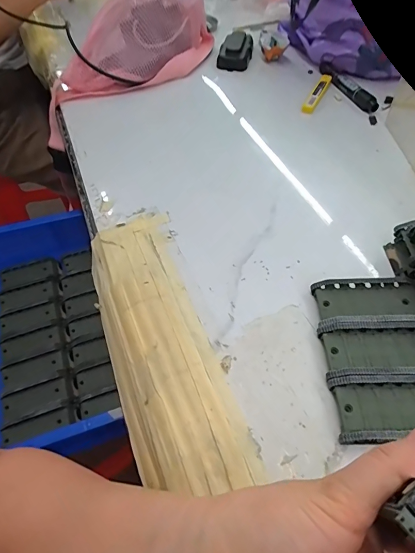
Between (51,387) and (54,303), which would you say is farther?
(54,303)

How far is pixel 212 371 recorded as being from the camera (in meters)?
0.283

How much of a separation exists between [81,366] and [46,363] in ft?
0.167

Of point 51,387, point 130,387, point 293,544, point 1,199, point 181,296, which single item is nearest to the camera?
point 293,544

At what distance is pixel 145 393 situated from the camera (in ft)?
0.891

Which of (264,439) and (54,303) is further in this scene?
(54,303)

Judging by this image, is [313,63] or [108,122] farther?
[313,63]

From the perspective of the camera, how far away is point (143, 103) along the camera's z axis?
1.839ft

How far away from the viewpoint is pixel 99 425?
43.3 centimetres

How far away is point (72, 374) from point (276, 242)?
0.352 meters

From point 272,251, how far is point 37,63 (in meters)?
0.608

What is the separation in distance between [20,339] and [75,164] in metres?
0.278

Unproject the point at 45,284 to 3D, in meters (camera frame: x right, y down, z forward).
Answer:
(-0.268, 0.013, 0.611)

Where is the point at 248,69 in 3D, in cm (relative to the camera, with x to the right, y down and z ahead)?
(6.8, -34.2, 60.8)

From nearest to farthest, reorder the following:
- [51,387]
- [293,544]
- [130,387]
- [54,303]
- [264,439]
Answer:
[293,544], [264,439], [130,387], [51,387], [54,303]

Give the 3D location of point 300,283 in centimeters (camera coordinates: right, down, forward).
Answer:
(8.5, 0.7, 33.8)

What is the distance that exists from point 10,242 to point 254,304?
48.2cm

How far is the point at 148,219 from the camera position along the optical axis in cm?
39.2

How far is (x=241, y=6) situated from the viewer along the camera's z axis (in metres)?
0.797

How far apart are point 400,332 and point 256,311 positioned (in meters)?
0.115

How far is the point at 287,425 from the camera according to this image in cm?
26.1

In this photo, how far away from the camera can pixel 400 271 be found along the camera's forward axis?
0.341 metres

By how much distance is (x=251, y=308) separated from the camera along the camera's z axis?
32.1 cm
